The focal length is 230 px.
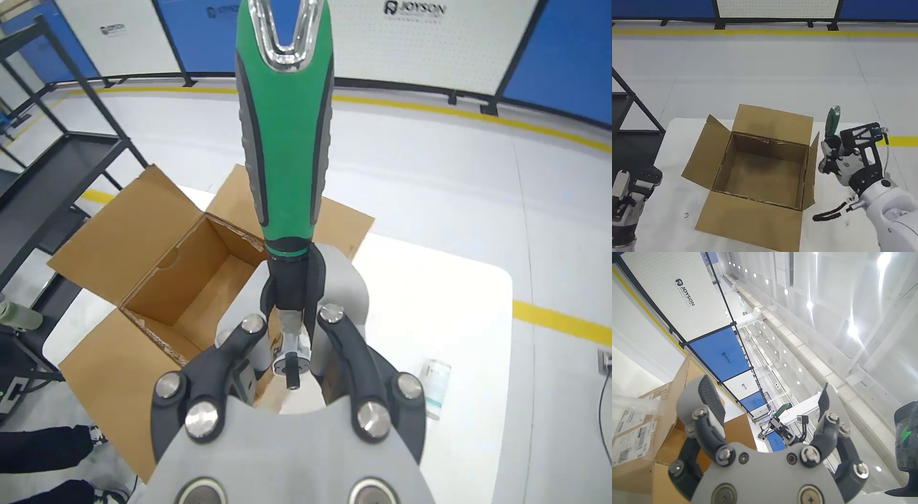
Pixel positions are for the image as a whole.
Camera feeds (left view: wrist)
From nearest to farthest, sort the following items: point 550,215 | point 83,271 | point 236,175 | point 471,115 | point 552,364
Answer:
point 83,271 → point 236,175 → point 552,364 → point 550,215 → point 471,115

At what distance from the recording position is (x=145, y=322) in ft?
1.291

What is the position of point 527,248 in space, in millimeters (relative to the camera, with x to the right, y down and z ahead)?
(1237, -17, 1236)

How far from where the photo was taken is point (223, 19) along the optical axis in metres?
1.864

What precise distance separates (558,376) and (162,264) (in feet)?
4.979

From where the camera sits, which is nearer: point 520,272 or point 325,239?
point 325,239

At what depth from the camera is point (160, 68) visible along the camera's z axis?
2405 millimetres

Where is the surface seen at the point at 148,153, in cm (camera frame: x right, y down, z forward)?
(-131.6, -81.4, 187.1)

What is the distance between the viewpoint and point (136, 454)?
0.858 feet

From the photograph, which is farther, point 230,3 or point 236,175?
point 230,3

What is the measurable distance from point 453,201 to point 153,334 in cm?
165.4

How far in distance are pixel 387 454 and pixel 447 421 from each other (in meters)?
0.473

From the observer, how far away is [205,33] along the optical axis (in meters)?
2.003

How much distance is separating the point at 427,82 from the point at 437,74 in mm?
95

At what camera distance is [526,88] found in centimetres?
162.5

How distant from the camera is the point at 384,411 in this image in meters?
0.056

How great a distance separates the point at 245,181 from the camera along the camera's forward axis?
45.0cm
